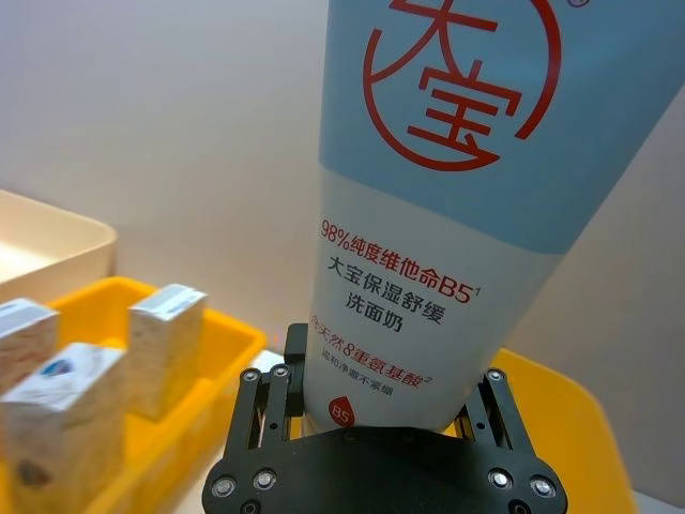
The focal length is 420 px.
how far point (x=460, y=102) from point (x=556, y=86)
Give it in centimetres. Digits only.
1.6
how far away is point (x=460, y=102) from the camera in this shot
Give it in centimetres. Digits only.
7.7
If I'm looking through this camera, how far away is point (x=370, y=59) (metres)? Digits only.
0.081
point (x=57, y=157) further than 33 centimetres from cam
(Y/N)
Y
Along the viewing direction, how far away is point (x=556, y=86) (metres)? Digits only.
0.071
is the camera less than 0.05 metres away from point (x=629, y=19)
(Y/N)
N
